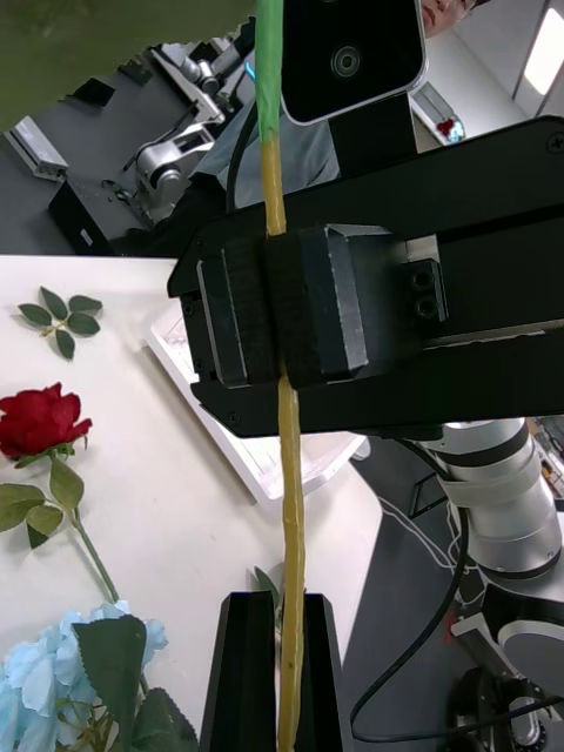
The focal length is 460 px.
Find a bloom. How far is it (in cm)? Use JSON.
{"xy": [32, 421], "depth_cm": 44.2}
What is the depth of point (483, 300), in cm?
11.0
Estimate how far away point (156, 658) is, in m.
0.44
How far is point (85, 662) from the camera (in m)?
0.32
